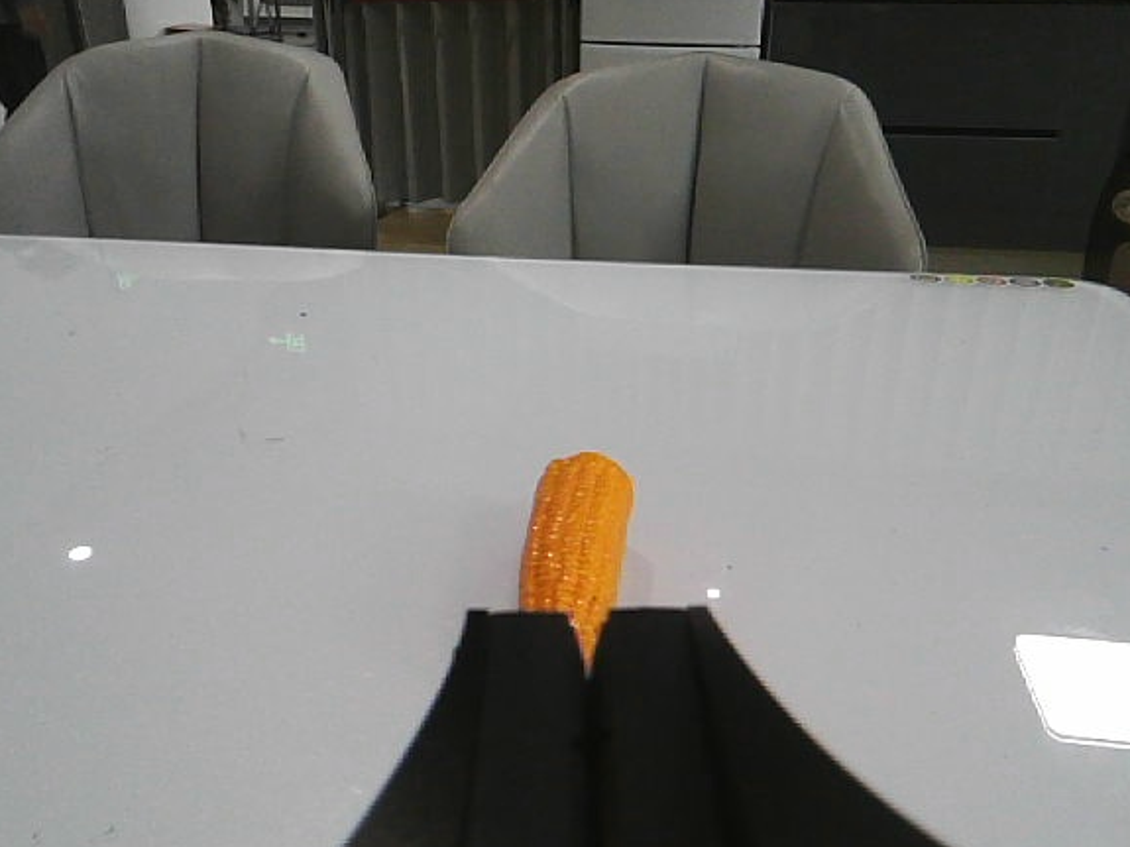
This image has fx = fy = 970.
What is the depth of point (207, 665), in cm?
39.3
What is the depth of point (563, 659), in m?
0.106
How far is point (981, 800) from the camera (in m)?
0.336
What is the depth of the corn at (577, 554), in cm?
41.6
